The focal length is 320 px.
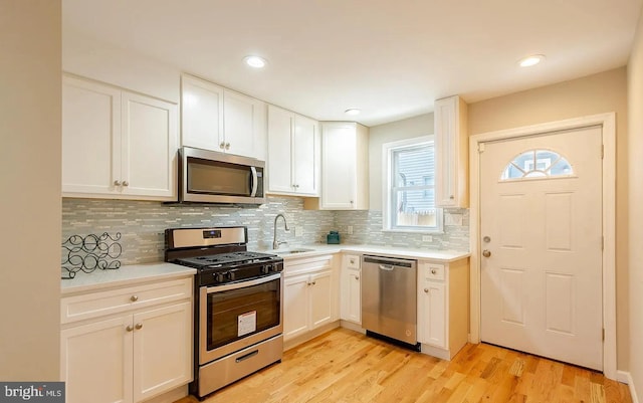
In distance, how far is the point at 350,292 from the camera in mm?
3475

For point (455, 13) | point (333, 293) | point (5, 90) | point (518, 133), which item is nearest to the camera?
point (5, 90)

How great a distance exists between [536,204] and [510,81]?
3.61ft

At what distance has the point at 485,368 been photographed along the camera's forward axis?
104 inches

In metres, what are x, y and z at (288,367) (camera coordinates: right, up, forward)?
(-0.27, -1.39, 2.66)

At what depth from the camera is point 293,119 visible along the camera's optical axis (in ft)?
11.3

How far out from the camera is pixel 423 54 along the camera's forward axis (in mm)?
2258

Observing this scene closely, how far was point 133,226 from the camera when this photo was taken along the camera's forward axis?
2445 mm

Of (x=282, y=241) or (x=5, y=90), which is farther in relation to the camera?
(x=282, y=241)

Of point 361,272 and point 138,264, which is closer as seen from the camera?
point 138,264

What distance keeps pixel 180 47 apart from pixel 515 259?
3278 mm

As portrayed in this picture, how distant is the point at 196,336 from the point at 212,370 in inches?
11.0

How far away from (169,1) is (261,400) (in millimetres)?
2518

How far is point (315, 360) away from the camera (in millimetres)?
2797

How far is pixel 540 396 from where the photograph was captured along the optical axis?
7.34 feet

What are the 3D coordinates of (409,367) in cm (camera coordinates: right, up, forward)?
(75, -141, 269)

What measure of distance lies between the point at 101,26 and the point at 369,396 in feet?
9.74

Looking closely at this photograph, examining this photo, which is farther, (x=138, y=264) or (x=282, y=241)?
(x=282, y=241)

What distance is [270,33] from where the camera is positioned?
198cm

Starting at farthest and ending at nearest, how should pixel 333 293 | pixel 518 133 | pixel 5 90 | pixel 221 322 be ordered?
pixel 333 293 → pixel 518 133 → pixel 221 322 → pixel 5 90

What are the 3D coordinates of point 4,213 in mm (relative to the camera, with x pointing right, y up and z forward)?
(-868, -33, 867)

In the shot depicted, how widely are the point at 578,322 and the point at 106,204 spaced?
151 inches

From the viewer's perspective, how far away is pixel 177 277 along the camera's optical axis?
7.11 ft
